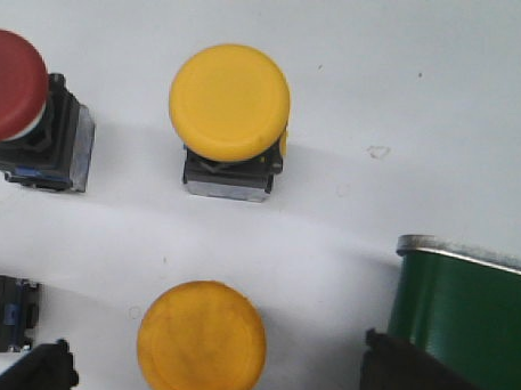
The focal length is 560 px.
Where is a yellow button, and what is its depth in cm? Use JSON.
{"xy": [229, 94], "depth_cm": 17.5}
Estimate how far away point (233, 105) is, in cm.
17.5
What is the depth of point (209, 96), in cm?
17.6
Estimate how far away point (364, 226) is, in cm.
24.2
